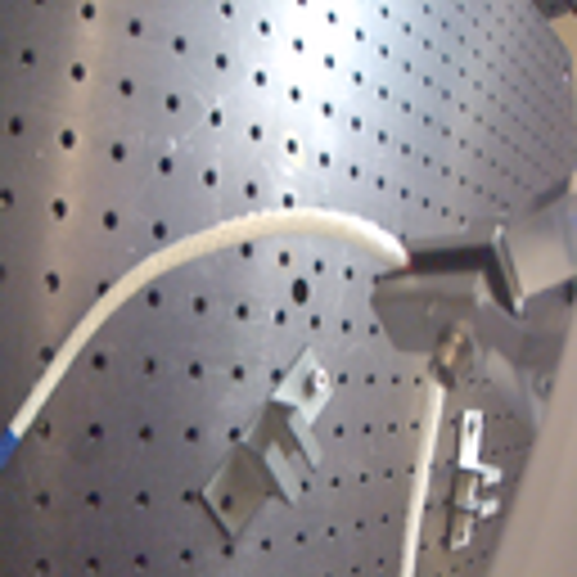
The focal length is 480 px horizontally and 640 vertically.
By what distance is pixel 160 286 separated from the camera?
215mm

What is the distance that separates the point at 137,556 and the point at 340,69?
24.0cm

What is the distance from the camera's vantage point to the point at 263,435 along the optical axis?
0.799 ft

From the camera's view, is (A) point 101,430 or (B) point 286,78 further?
(B) point 286,78

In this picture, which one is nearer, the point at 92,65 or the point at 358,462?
the point at 92,65

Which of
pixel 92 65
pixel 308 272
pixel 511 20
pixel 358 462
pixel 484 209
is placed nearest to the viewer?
pixel 92 65

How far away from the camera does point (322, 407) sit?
0.899ft

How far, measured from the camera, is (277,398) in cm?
24.5

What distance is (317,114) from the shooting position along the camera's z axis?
0.892ft

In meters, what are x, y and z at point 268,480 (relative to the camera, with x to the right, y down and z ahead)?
(-0.012, 0.071, 0.232)

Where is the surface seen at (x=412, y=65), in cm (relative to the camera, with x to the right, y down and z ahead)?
(8.8, -12.5, 32.6)

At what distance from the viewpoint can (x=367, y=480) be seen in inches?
11.72

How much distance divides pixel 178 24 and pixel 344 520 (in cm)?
23.7

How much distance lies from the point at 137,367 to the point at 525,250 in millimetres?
166

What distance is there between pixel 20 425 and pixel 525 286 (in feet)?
0.61

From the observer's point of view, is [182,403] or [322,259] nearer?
[182,403]

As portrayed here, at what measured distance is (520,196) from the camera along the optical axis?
42.8cm

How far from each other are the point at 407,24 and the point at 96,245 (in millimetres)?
254

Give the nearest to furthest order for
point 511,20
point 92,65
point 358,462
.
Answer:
point 92,65 → point 358,462 → point 511,20

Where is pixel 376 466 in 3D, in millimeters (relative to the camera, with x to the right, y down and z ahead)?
(55, 87, 302)

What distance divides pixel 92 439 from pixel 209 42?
15.7 centimetres

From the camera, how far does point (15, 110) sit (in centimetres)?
17.3

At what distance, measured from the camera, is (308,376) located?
26.3 cm
